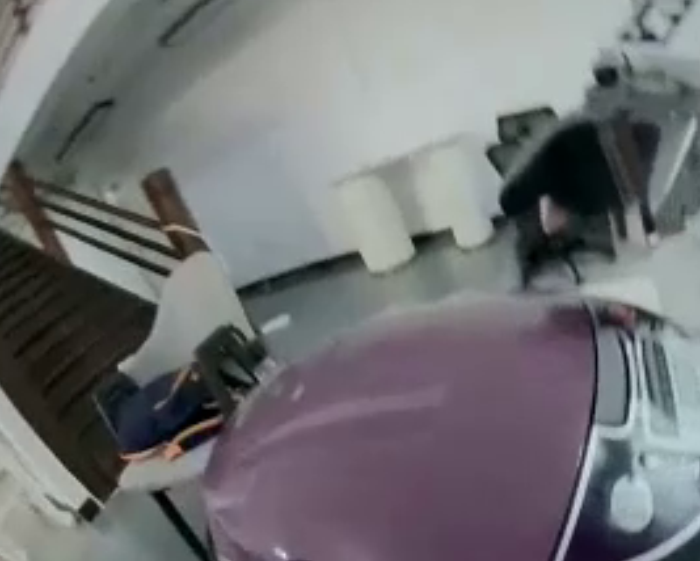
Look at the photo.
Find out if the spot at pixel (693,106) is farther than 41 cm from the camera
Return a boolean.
false
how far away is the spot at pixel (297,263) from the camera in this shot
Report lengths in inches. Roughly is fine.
164 in
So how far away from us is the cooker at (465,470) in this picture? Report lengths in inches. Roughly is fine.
6 in
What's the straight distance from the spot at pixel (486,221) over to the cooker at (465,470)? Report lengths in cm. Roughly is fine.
283 cm
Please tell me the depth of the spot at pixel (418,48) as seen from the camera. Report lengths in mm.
2771 mm
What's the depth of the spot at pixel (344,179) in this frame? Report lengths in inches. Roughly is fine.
118 in
